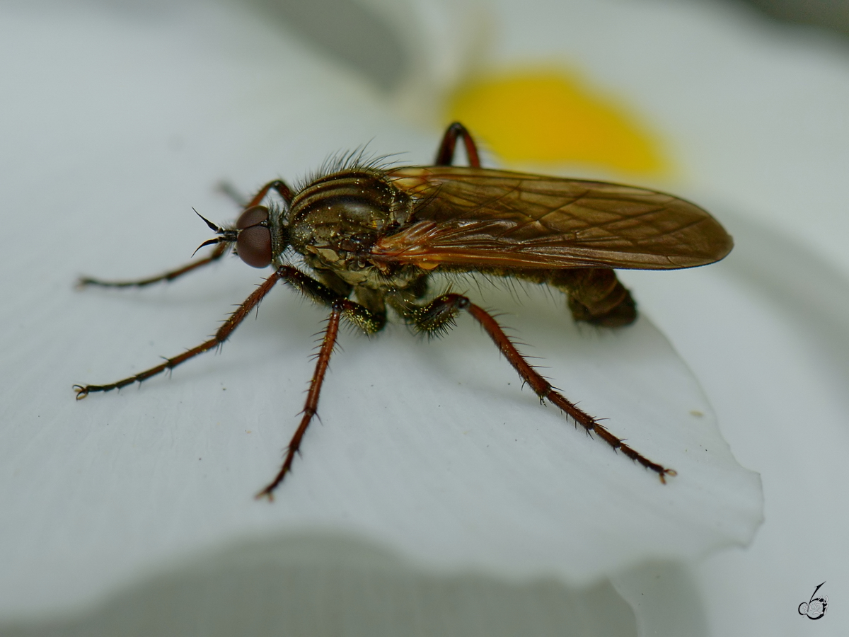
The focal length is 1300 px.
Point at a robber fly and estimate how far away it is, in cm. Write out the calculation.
Location: (451, 234)
Edges: (80, 280), (726, 239)
Span in the image = √((726 - 80)² + (280 - 239)²) = 647 px
Actual span ≈ 1.9 cm
Distance = focal length × actual span / span in the image = 1300 × 1.9 / 647 = 3.8 cm
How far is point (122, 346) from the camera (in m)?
0.036
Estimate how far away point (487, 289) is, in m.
0.041
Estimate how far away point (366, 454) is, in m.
0.032
